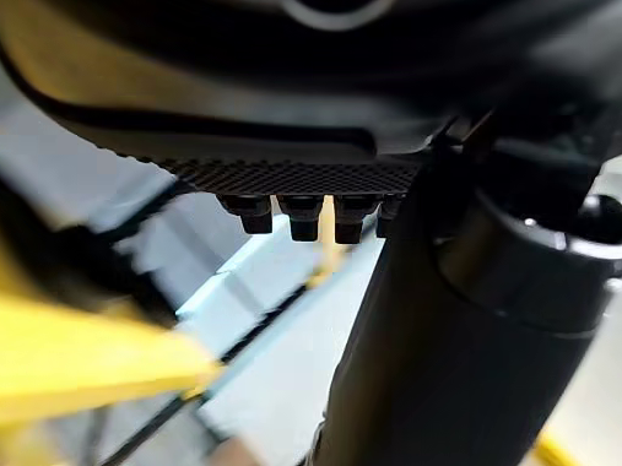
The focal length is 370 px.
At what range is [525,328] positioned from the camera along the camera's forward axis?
0.06m

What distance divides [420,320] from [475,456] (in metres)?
0.03

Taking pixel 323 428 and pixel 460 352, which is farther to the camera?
pixel 323 428

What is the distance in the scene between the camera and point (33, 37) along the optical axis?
0.179ft

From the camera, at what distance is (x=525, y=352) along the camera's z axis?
0.193 feet

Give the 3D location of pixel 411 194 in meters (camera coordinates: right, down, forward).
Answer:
(0.018, -0.007, 0.067)

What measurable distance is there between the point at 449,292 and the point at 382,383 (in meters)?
0.02

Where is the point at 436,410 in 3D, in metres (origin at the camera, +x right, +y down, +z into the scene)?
(0.023, 0.033, 0.065)

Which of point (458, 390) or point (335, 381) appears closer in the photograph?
point (458, 390)

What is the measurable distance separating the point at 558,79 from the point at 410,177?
0.123ft

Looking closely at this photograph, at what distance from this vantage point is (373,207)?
15.0 cm

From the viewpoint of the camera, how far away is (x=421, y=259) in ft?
0.20

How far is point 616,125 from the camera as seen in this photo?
54 mm

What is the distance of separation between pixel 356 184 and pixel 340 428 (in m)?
0.06

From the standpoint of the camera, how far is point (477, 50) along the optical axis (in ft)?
0.16

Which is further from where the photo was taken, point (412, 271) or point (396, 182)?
point (396, 182)

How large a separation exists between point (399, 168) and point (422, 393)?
1.80 inches

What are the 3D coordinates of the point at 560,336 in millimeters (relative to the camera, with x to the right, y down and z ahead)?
(41, 17, 57)

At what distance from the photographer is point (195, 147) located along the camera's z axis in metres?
0.07

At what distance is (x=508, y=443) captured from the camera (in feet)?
0.22

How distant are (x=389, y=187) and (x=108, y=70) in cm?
6.2
